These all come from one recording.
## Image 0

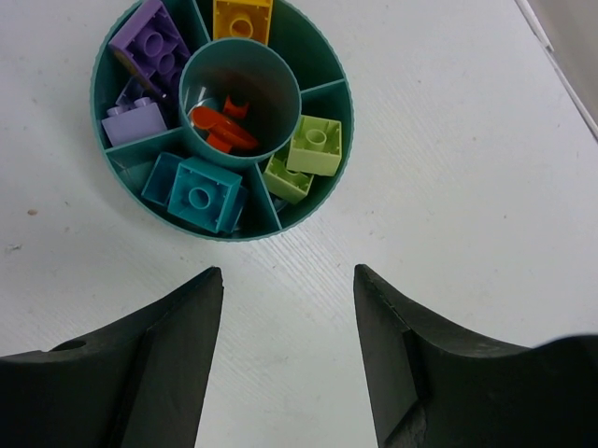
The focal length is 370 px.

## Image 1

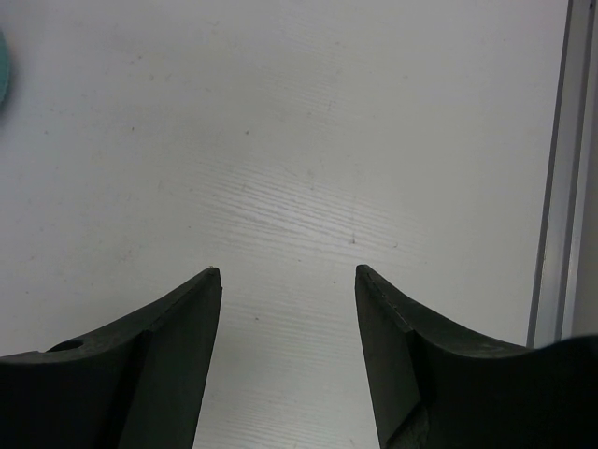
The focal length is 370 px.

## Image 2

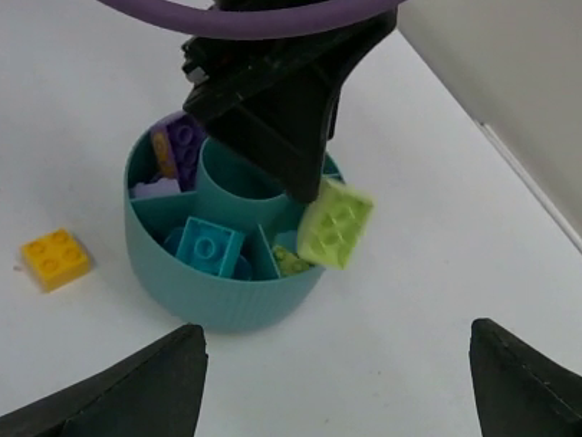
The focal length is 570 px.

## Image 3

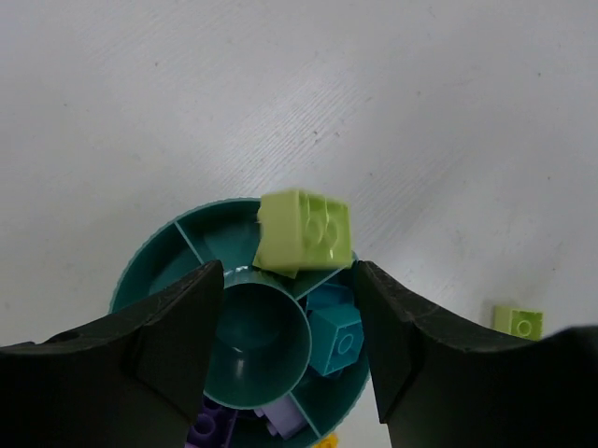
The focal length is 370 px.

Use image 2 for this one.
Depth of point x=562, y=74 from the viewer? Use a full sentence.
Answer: The distance from the camera to point x=562, y=74 comes out to 22.6 inches.
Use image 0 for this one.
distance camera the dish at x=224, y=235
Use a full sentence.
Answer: The z-distance from the camera to the dish at x=224, y=235 is 8.5 inches.
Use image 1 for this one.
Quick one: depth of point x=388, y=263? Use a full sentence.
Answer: The scene depth at point x=388, y=263 is 12.2 inches.
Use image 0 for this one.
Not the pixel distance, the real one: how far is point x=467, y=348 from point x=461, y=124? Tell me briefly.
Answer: Straight-line distance, point x=467, y=348 to point x=461, y=124: 14.4 inches.
